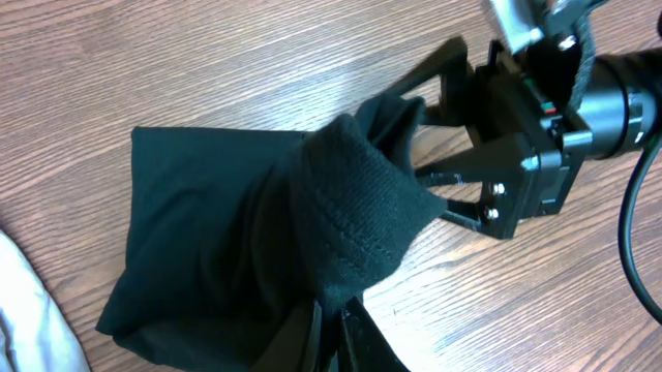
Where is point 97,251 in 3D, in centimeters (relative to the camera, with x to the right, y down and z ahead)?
(-19.6, 5.4, 27.9)

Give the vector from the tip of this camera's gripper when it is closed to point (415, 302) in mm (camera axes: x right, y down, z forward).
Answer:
(81, 77, 226)

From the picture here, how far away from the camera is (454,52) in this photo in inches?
8.44

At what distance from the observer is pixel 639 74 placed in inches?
6.63

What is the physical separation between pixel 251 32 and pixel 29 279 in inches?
10.81

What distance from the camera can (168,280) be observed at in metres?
0.277

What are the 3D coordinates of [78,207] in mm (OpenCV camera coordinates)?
(-213, 17, 280)

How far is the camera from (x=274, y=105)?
314 millimetres

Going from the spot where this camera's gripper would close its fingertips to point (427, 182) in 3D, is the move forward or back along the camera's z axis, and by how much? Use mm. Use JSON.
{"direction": "forward", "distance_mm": 76}

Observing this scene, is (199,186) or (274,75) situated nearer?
(199,186)

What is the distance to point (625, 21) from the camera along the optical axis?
15.39 inches

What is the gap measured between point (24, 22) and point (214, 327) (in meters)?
0.304

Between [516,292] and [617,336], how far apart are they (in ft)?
0.420

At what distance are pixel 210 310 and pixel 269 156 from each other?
0.141m

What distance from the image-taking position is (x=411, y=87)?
0.740ft

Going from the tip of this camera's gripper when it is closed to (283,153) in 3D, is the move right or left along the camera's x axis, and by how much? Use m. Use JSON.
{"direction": "left", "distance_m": 0.043}

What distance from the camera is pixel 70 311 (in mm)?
272

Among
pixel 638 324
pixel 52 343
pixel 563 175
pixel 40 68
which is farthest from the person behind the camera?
pixel 638 324

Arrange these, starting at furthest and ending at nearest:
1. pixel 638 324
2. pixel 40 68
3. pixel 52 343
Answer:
pixel 638 324 → pixel 40 68 → pixel 52 343

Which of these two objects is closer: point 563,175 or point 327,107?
point 563,175

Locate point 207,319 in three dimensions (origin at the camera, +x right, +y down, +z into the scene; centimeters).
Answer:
(-10.3, 11.0, 27.7)

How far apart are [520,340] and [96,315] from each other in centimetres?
39.3

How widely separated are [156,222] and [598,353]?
45.7 centimetres

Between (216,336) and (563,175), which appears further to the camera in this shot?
(216,336)

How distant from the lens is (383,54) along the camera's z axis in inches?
13.24

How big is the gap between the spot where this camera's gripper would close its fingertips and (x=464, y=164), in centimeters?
10.4

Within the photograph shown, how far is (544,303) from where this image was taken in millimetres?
344
